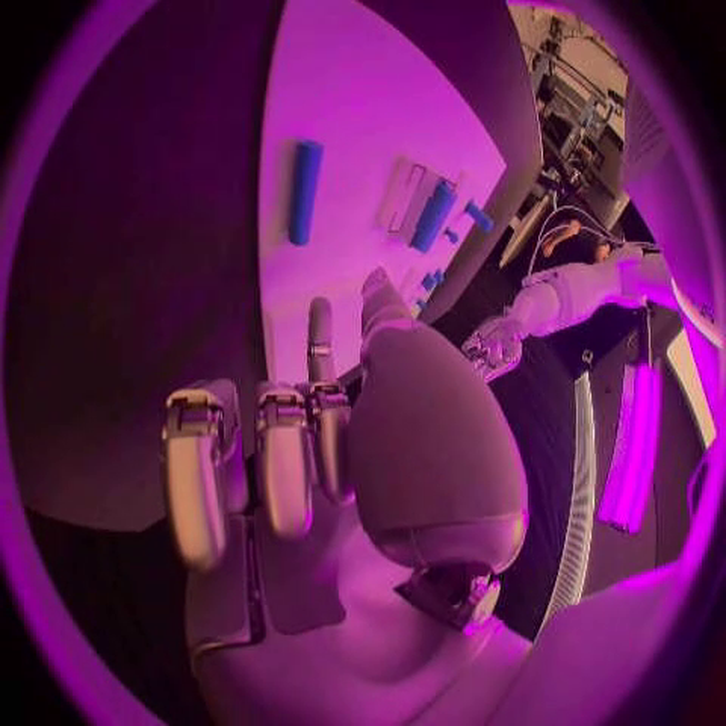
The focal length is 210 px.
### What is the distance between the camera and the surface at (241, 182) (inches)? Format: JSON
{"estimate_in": 3}

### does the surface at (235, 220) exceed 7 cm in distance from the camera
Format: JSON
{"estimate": true}

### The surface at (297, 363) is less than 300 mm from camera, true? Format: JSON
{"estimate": true}

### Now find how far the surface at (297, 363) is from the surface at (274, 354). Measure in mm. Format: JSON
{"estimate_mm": 47}

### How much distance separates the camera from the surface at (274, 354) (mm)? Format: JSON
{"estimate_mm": 199}

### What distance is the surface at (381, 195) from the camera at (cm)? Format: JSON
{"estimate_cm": 15}

